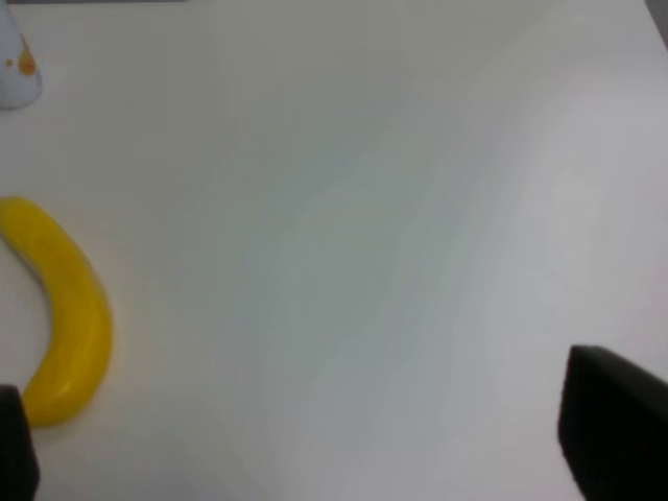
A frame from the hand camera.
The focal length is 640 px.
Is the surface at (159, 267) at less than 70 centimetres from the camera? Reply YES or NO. YES.
